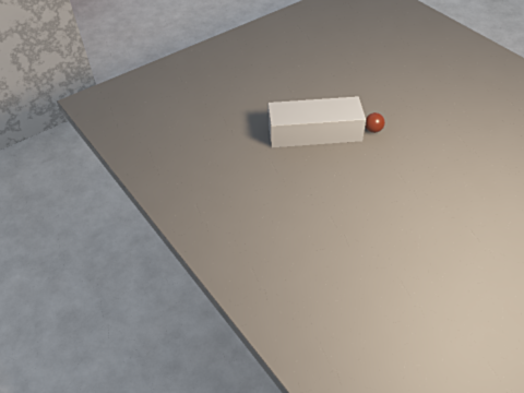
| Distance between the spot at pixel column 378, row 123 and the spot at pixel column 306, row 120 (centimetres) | 15.6cm |
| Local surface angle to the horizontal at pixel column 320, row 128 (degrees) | 89 degrees |
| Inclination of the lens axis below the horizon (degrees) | 49 degrees |
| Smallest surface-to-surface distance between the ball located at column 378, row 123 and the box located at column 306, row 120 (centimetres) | 0.9cm |
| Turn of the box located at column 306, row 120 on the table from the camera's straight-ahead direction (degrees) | 87 degrees |
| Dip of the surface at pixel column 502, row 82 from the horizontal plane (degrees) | 0 degrees |
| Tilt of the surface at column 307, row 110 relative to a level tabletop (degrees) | 0 degrees |
